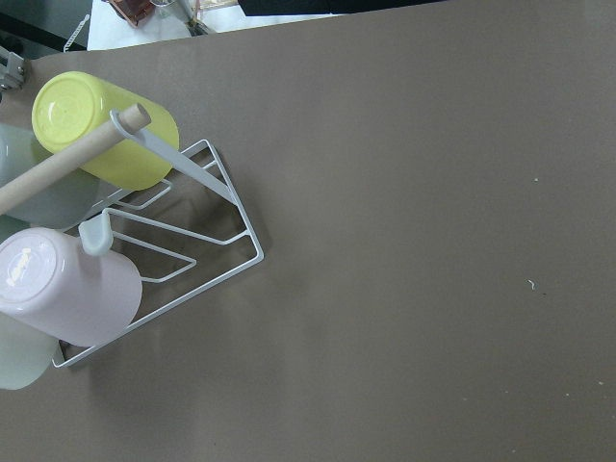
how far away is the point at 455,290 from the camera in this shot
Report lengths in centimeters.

36.6 centimetres.

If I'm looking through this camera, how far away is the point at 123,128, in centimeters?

25.8 centimetres.

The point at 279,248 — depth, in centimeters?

40.6 centimetres.

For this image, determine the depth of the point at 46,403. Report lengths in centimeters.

43.1 centimetres.

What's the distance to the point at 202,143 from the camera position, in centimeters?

43.2 centimetres.

